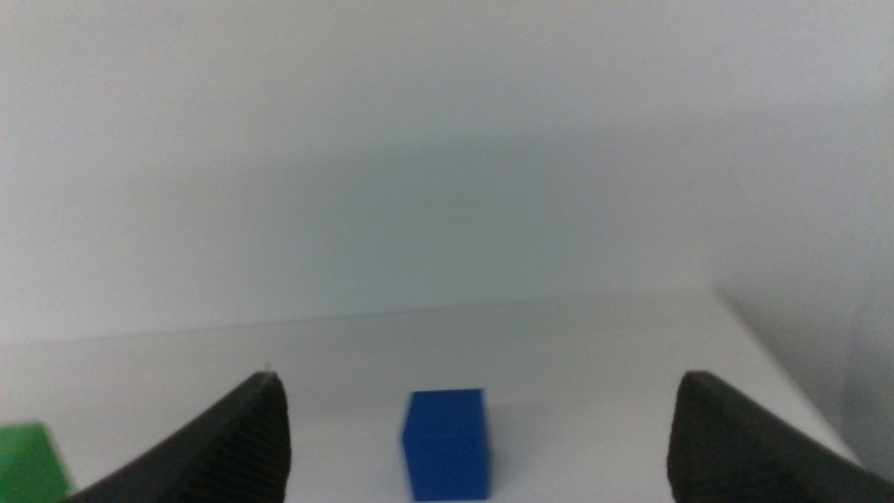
Suppose the robot is aiming for the green cube at (31,465) but is positioned above the blue cube at (447,443) by mistake. To fix this, should it move left or right?
Left.
Numbering the items starting from the image's right edge, which gets number 1, the blue cube at (447,443) or the green cube at (31,465)?
The blue cube.
